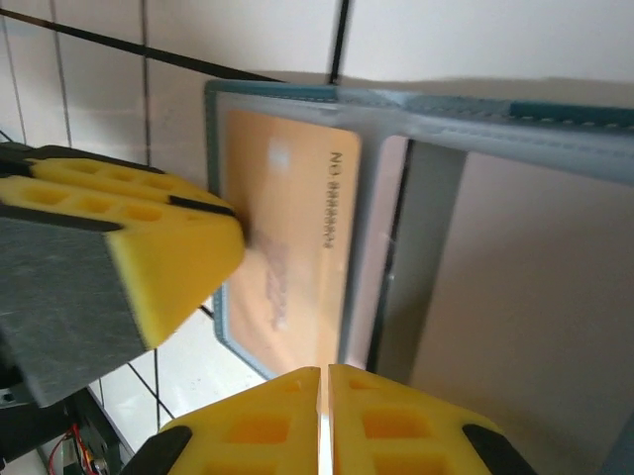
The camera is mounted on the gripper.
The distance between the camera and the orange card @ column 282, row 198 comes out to 11.7 centimeters.
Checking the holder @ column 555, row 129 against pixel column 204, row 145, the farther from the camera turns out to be pixel column 204, row 145.
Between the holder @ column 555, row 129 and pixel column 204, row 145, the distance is 11.4 centimeters.
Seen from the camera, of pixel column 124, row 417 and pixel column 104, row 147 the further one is pixel column 124, row 417.
